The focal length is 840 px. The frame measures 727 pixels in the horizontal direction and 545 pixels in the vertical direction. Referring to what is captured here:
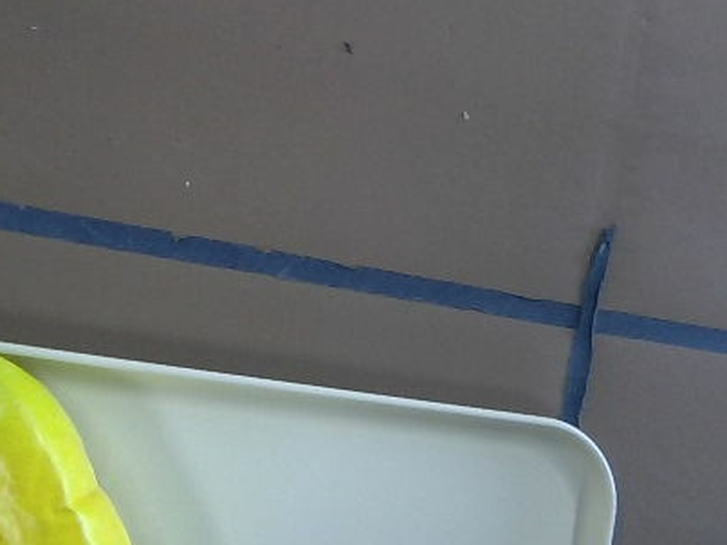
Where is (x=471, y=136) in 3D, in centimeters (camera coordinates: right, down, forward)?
(4.3, -5.4, 33.2)

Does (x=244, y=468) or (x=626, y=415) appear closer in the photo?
(x=244, y=468)

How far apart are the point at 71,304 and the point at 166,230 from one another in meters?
0.043

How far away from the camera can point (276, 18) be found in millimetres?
318

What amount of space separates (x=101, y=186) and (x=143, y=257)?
0.029 meters

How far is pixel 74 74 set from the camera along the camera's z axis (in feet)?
0.998

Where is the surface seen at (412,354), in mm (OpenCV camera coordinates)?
(19, 32, 328)

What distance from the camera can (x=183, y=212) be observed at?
0.312 metres

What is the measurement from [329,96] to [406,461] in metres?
0.144

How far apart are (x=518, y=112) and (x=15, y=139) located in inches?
7.51

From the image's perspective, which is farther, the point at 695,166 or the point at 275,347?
the point at 695,166

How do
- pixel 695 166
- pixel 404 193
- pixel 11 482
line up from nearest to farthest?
pixel 11 482 → pixel 404 193 → pixel 695 166

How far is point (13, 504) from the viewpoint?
0.271 meters

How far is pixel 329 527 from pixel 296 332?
7.5 cm

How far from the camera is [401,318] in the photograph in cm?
32.7

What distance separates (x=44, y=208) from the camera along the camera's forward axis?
30.3 centimetres

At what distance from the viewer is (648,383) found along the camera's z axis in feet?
1.140

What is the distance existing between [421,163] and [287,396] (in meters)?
0.104

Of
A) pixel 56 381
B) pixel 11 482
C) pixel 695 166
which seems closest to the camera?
pixel 11 482

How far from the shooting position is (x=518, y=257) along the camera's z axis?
336 mm

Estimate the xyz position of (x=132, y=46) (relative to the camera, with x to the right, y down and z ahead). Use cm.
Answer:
(-8.5, -8.3, 30.8)

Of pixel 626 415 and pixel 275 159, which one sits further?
pixel 626 415

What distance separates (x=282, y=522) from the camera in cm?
31.8
